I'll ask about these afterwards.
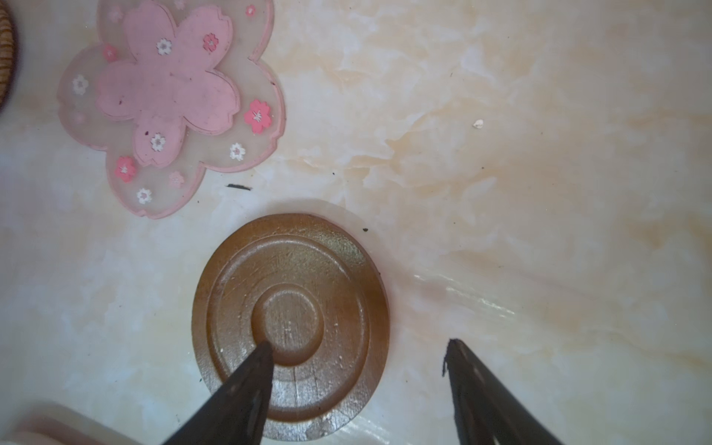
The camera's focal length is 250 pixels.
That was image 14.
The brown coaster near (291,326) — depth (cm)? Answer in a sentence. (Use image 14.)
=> From where the picture was taken, the brown coaster near (291,326) is about 13.9 centimetres away.
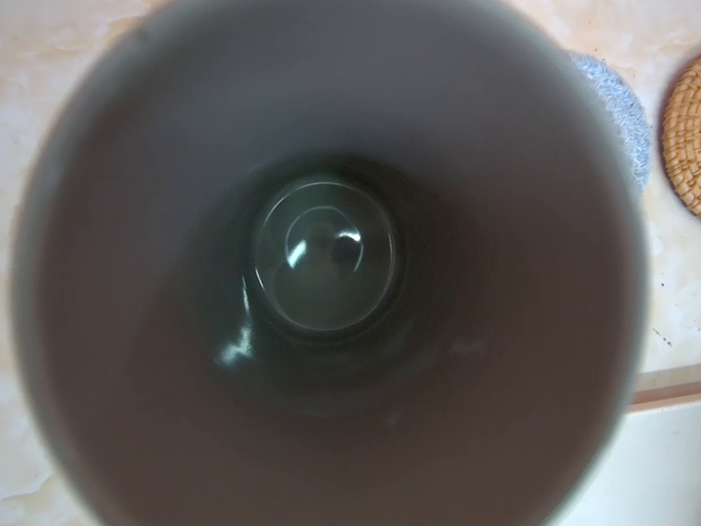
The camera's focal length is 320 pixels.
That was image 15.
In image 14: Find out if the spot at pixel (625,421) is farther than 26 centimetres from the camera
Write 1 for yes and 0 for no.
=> 0
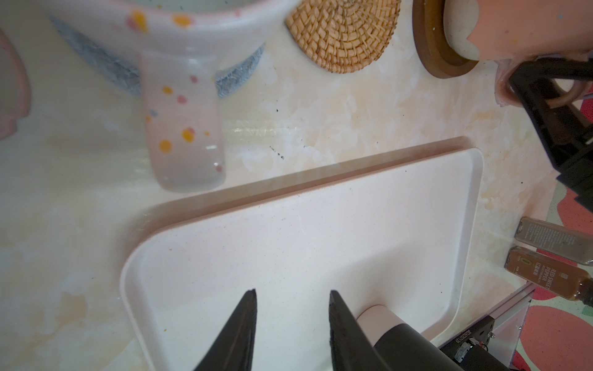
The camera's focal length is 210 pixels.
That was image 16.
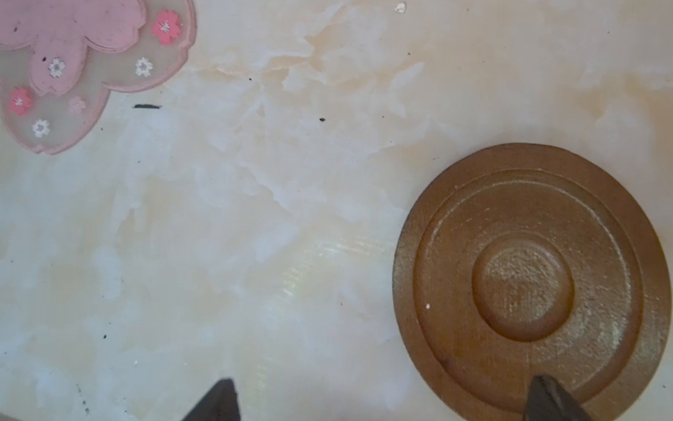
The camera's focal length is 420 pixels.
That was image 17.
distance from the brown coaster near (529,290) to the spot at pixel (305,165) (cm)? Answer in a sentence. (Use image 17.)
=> As the crow flies, the brown coaster near (529,290) to the spot at pixel (305,165) is 11.2 centimetres.
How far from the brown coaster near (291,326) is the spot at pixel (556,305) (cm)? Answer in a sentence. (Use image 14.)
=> Measured in 3D, the distance from the spot at pixel (556,305) to the brown coaster near (291,326) is 13.9 centimetres.
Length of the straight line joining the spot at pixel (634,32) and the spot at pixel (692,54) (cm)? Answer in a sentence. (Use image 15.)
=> From the spot at pixel (634,32) to the spot at pixel (692,54) it is 3.9 centimetres.
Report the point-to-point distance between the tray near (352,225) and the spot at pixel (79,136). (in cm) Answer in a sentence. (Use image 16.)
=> The estimated distance from the spot at pixel (79,136) to the tray near (352,225) is 20.8 centimetres.
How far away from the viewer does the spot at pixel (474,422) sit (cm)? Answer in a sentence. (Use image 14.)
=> The spot at pixel (474,422) appears at a camera distance of 8.1 centimetres.
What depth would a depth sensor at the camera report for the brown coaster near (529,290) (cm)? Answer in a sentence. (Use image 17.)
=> In camera coordinates, the brown coaster near (529,290) has a depth of 17.0 centimetres.
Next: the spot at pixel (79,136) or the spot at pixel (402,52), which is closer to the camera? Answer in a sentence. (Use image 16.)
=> Between the spot at pixel (402,52) and the spot at pixel (79,136), the nearer to the camera turns out to be the spot at pixel (79,136).
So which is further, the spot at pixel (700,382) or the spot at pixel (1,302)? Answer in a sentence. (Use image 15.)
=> Comparing the spot at pixel (1,302) and the spot at pixel (700,382), the more distant object is the spot at pixel (700,382).
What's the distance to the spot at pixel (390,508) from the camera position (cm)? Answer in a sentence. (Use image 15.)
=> The distance from the camera to the spot at pixel (390,508) comes out to 6.7 centimetres.
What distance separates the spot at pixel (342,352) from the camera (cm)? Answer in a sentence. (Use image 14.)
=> Measured from the camera, the spot at pixel (342,352) is 13.5 centimetres away.
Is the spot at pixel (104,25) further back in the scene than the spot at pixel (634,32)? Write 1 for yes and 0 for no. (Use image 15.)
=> 0
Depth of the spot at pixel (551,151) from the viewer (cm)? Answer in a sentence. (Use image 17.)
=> The camera sees the spot at pixel (551,151) at a depth of 16.7 centimetres.
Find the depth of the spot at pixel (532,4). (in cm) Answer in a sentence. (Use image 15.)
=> The z-distance from the camera to the spot at pixel (532,4) is 18.5 centimetres.
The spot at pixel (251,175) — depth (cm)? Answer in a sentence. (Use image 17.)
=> The spot at pixel (251,175) lies at roughly 20.9 centimetres from the camera.
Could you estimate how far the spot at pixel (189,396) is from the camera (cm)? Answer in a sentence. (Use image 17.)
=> Seen from the camera, the spot at pixel (189,396) lies at a depth of 21.1 centimetres.
